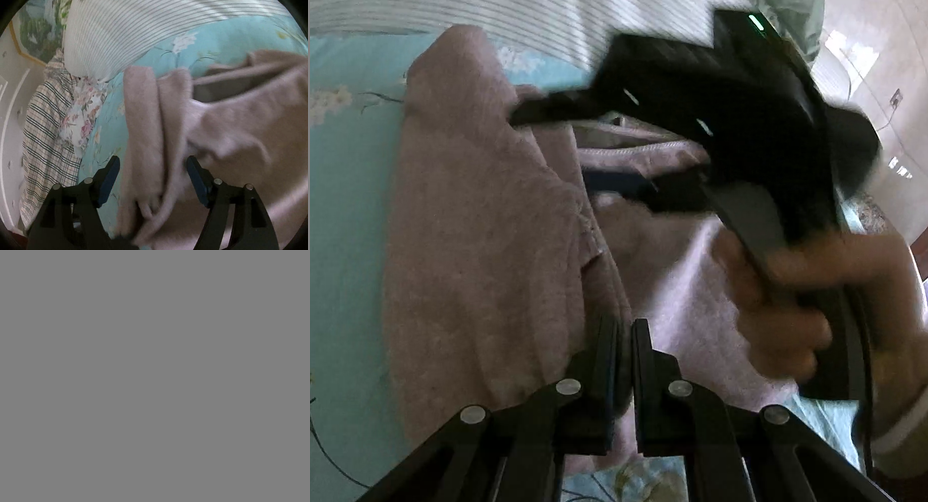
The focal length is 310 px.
- measured depth of the pink garment near (489, 221) (metres): 0.136
- depth of the spot at (880, 312) (metres): 0.094
- depth offset the spot at (756, 2) relative to the spot at (520, 111) (metres): 0.277
- the spot at (849, 348) or the spot at (627, 188) farther away: spot at (627, 188)
- depth to the spot at (614, 224) (metres): 0.205
- the spot at (637, 197) distance to camera (metres): 0.188
